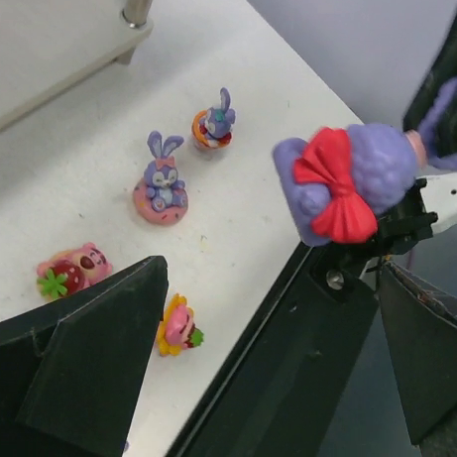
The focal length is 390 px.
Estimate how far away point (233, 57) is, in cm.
61.6
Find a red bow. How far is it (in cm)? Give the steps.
Pixel: (347, 221)
Opposite edges: (314, 135), (350, 243)
Size in the image = √((350 − 314)² + (243 − 135)²) = 114 px
Actual size ≈ 4.1 cm
Depth = focal length × actual size / size in the image = 390 × 4.1 / 114 = 14.0 cm
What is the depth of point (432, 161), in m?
0.150
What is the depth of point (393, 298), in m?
0.129
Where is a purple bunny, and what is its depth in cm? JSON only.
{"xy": [342, 176], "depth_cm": 13.9}
